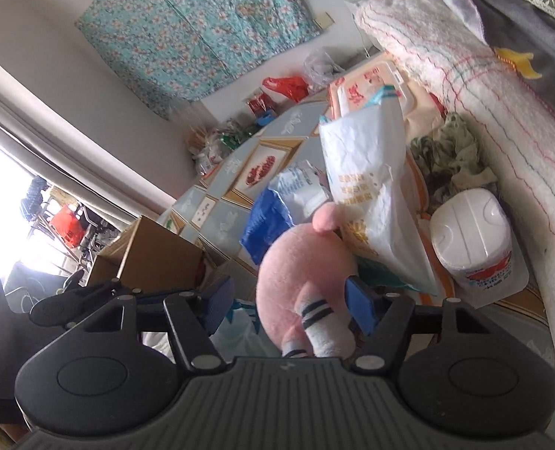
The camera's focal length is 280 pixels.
Tell me if point (x=280, y=332) is beyond 6 in from the camera.
1. No
2. Yes
2.

Find the real distance, not the image one, between point (x=83, y=189) and point (x=424, y=48).
1. 38 in
2. 74 in
2.

What's nearer the camera in this picture, point (x=58, y=256) or point (x=513, y=142)?
1. point (x=513, y=142)
2. point (x=58, y=256)
1.

Give me the direct distance from point (x=58, y=256) to point (x=249, y=160).
1. 58 in
2. 108 in
2.

Who's farther from the camera here, point (x=249, y=160) or point (x=83, y=189)?
1. point (x=83, y=189)
2. point (x=249, y=160)
1.

More than 3.4 in between the camera and point (x=424, y=48)?
1. No
2. Yes
2.

Judging from the image, how far is point (x=304, y=139) from point (x=280, y=332)?
1. 12 in
2. 9 in
3. 6 in
1.

Tell me how far into the scene point (x=304, y=139) sits, measured from the camera.
1. 8 in
2. 16 in
2.

